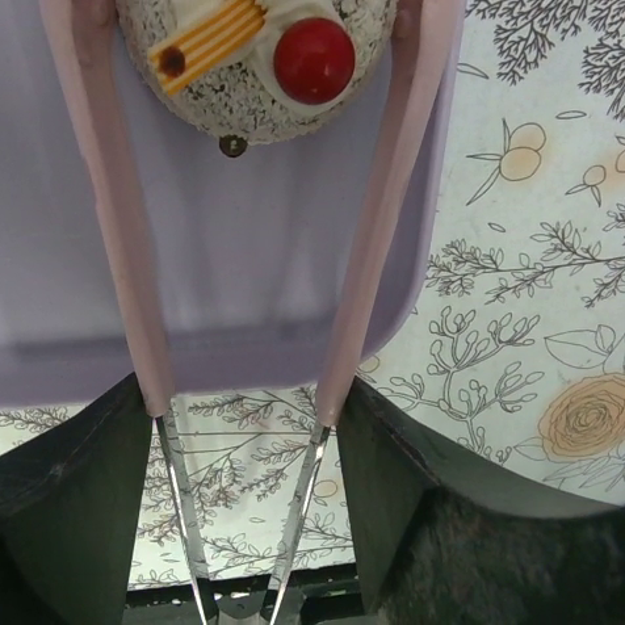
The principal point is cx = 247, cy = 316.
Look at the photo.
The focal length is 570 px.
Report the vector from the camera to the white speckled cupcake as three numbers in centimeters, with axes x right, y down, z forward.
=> (-0.2, -3.9, 10.4)
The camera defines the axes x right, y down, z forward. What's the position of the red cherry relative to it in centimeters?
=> (1.1, -4.2, 9.2)
